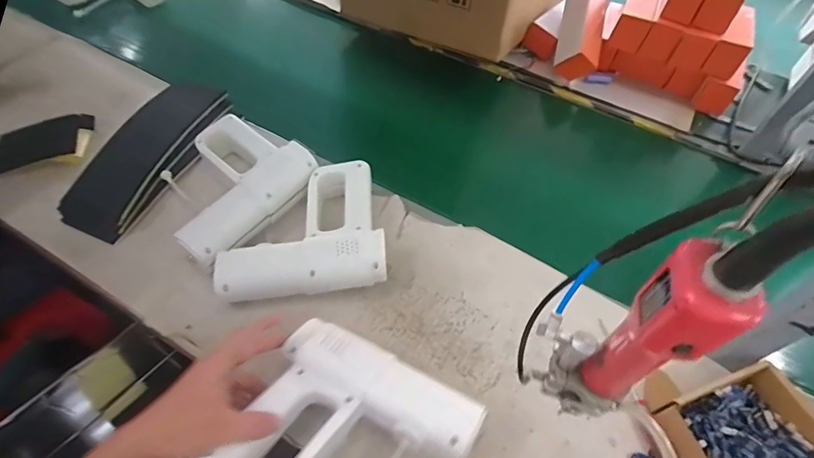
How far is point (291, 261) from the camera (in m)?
0.561
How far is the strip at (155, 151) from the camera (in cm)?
67.6
